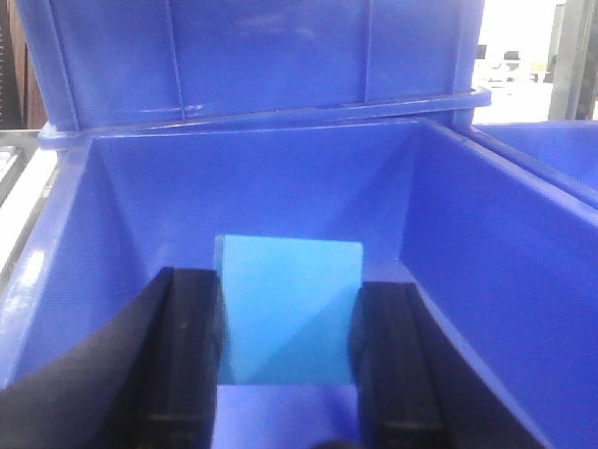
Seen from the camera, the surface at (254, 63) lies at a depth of 0.466 m.
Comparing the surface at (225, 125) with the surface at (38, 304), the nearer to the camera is the surface at (38, 304).
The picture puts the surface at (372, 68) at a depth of 0.504 m.
